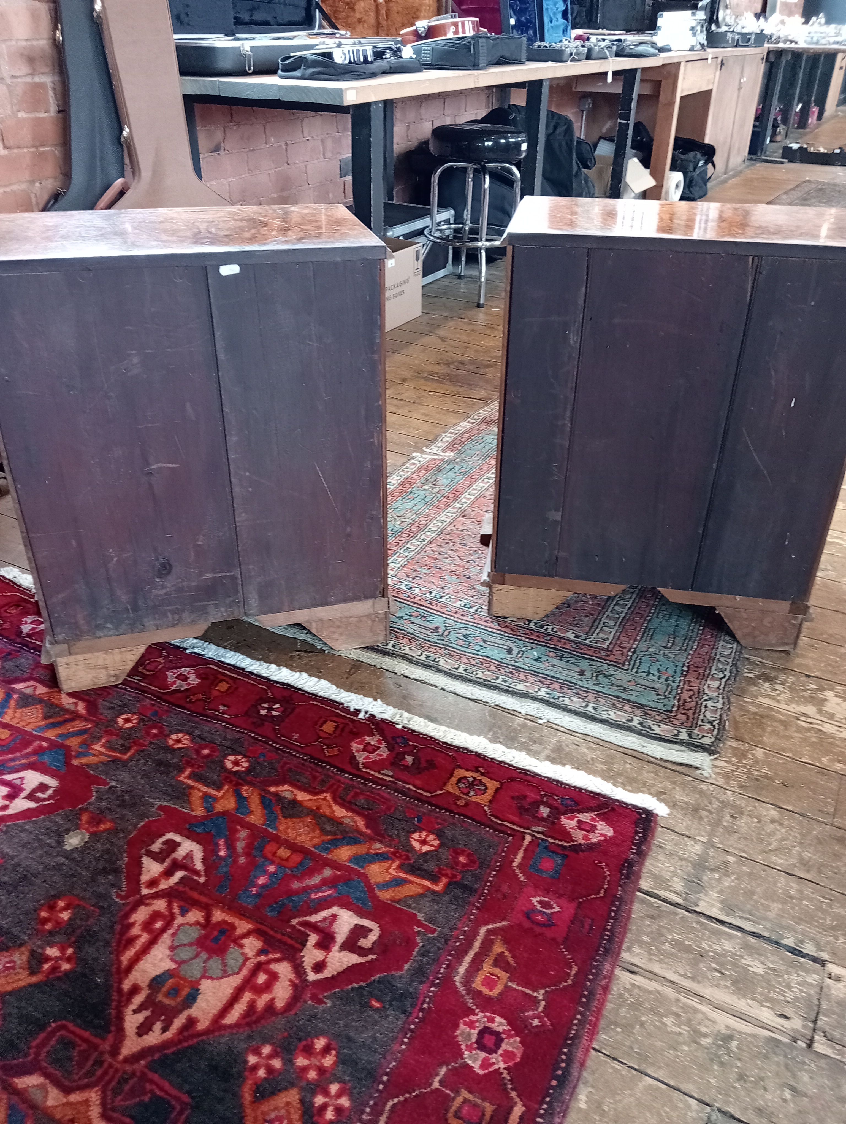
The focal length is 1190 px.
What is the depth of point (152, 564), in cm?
261.0
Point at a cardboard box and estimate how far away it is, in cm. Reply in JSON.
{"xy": [402, 282], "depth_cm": 450.1}
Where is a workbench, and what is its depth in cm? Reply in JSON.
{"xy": [504, 80], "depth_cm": 420.6}
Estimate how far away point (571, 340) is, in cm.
258.1
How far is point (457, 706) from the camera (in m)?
2.670
